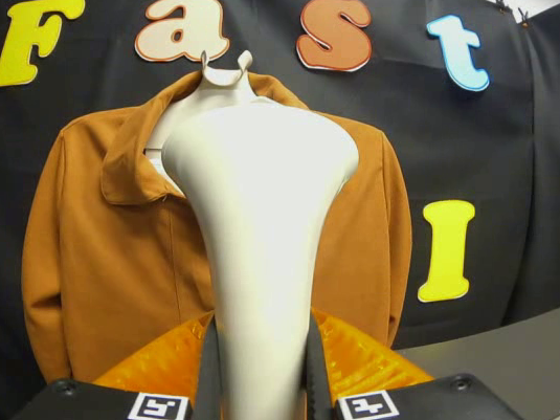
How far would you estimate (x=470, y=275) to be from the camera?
871mm

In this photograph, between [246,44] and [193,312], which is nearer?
[193,312]

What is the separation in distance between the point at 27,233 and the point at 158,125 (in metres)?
0.200

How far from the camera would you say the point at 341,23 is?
76.6 centimetres

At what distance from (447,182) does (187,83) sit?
0.748 m

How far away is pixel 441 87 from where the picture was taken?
817mm

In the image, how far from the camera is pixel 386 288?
345 millimetres

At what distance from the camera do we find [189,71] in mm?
700

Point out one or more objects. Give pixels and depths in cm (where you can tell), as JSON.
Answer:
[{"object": "garment steamer", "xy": [258, 234], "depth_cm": 11.8}, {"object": "brown collared jacket", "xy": [111, 244], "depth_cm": 30.4}, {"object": "hanger", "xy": [226, 71]}, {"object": "grey tabletop", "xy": [551, 370]}]

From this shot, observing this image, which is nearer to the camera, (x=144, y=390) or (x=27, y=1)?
(x=144, y=390)

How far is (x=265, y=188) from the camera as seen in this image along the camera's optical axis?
12.0 centimetres

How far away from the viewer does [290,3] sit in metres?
0.743

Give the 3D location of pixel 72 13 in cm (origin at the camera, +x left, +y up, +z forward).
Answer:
(55.4, 57.7, 63.7)

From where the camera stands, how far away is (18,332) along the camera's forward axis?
0.636 meters

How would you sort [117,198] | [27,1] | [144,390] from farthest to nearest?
[27,1], [117,198], [144,390]

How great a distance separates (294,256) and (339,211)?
232 mm

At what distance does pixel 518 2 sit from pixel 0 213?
1951 mm

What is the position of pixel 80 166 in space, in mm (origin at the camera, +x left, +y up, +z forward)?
(207, 46, 310)
